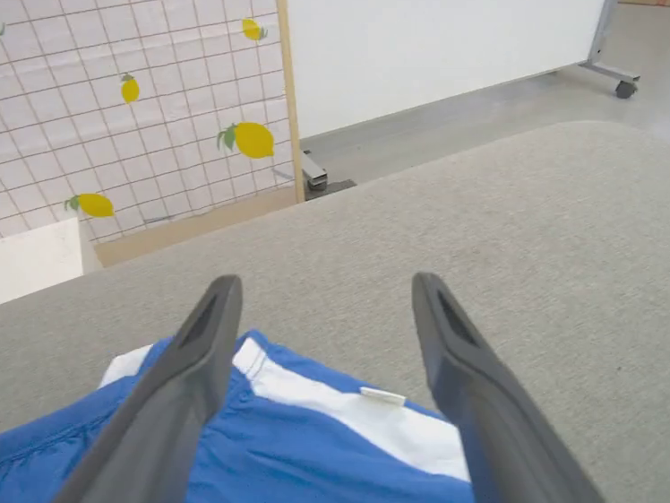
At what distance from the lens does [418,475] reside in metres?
0.22

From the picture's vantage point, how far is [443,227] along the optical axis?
415 mm

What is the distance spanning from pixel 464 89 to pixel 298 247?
1160 millimetres

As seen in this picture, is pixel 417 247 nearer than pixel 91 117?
Yes

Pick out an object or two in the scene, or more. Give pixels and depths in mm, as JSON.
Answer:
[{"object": "blue cloth", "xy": [312, 489], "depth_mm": 213}]

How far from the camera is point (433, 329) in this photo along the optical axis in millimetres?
91

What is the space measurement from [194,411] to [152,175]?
854 mm

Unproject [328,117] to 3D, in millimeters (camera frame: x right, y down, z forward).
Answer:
(-20, -363, 1175)

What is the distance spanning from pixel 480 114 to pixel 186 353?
1.50 m

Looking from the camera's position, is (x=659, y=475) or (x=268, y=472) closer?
(x=268, y=472)

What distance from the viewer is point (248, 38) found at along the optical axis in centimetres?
78.1

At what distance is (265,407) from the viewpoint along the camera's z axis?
0.23m

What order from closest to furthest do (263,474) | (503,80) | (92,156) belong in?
(263,474)
(92,156)
(503,80)

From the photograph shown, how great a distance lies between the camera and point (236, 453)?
218 millimetres

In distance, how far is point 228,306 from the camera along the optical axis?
97 mm

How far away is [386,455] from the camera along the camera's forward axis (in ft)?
0.76

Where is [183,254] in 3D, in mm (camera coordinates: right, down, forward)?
(-143, 2, 400)

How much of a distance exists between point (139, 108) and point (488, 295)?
688 mm
